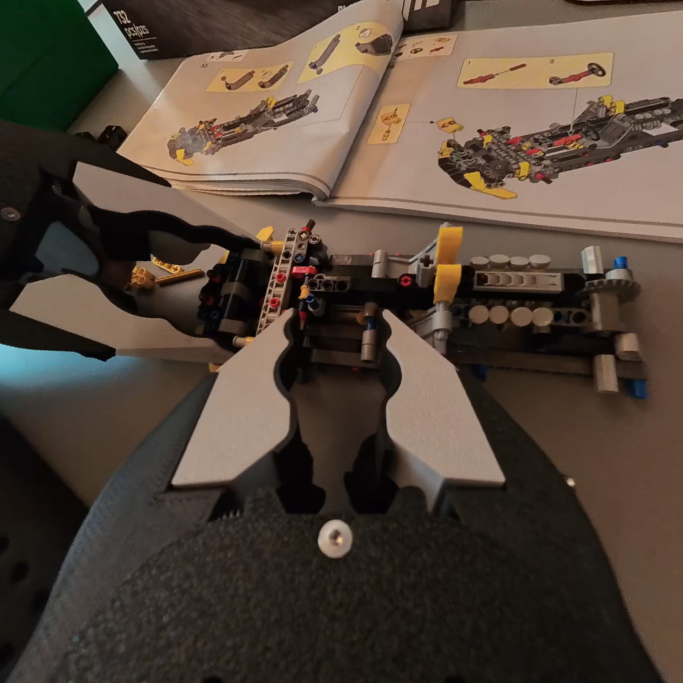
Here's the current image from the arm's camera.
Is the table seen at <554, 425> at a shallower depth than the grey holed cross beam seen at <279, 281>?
Yes.
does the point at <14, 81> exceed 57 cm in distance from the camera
No.
